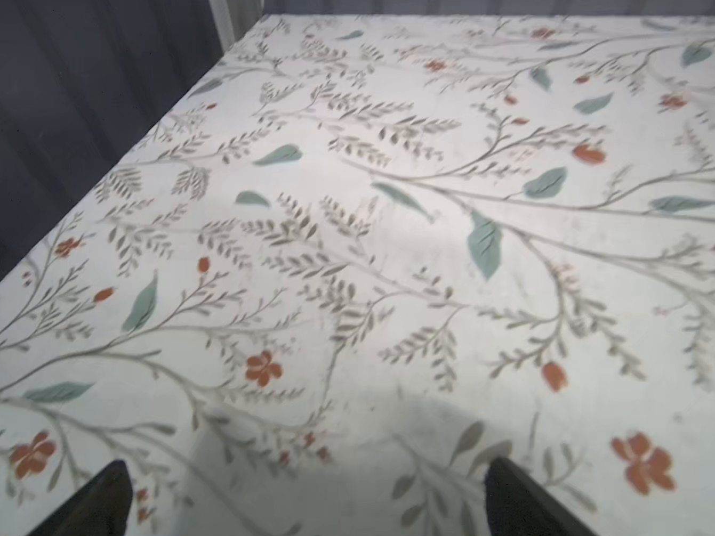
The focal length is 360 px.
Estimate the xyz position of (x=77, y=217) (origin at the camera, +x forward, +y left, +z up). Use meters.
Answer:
(0.189, 0.164, 0.028)

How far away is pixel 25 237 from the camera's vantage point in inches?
8.56

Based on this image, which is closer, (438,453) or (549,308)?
(438,453)

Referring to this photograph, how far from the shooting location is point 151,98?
1.011 ft

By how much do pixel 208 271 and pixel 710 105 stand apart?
0.293 m

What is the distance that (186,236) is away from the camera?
180 millimetres

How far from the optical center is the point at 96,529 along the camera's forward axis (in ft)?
0.233

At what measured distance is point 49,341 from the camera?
0.470 ft

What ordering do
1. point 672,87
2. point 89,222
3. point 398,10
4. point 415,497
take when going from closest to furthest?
point 415,497 → point 89,222 → point 672,87 → point 398,10

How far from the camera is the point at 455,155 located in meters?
0.216

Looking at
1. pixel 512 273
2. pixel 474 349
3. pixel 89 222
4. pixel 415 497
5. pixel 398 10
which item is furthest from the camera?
pixel 398 10

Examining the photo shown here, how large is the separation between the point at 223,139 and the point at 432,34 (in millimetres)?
198

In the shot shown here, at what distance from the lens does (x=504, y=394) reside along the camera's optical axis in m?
0.135

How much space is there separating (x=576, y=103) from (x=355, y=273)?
0.594 feet

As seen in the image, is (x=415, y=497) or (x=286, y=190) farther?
(x=286, y=190)

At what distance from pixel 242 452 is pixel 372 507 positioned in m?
0.046

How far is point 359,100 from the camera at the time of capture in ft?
0.836

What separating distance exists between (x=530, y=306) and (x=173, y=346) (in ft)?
0.489

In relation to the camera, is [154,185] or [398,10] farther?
[398,10]

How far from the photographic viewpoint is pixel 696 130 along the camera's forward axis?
0.733 feet

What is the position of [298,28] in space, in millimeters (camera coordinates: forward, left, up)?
(334, 57, 209)

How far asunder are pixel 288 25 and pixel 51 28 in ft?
0.644

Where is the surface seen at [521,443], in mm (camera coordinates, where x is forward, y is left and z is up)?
(125, -53, -54)
